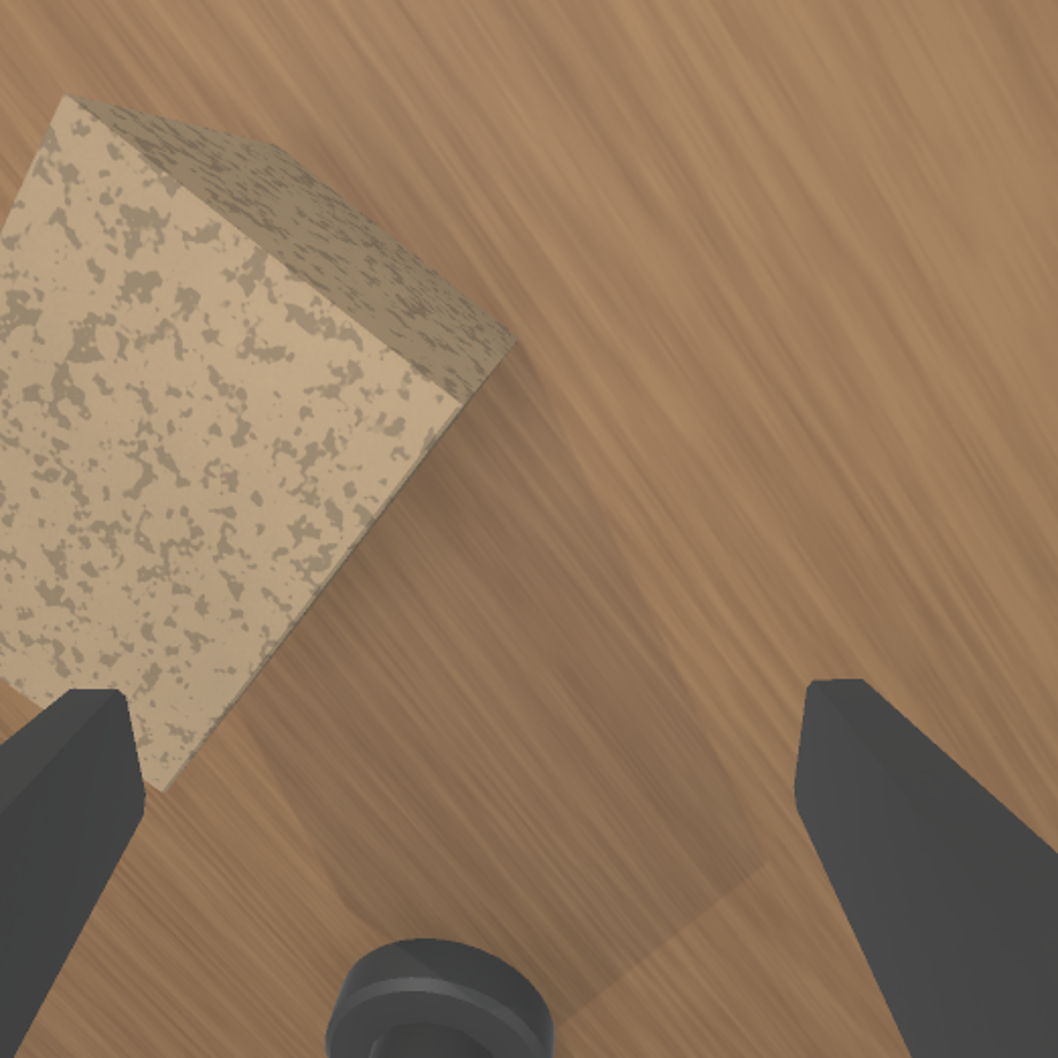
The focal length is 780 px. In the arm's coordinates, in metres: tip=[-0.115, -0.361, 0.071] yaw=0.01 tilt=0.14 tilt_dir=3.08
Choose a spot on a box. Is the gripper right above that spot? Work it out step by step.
Box: at (175, 418)
Spot straight below the gripper: (552, 434)
Gap right in the picture ≈ -0.065 m
Gap up in the picture ≈ 0.026 m
Picture right, in the arm's axes = (cos(yaw), sin(yaw)) = (cos(0.01), sin(0.01)) = (1.000, 0.010)
Picture up, in the arm's axes = (-sin(yaw), cos(yaw)) = (-0.010, 1.000)
Move = gap right × picture right + gap up × picture up = -0.065 × (1.000, 0.010) + 0.026 × (-0.010, 1.000) = (-0.065, 0.025) m
New position = tip + move = (-0.115, -0.361) + (-0.065, 0.025) = (-0.180, -0.336) m
Distance to move = √((-0.065)² + 0.025²) = 0.070 m
Lined up (within 0.02 m)? 0.070 ≥ 0.02, so no
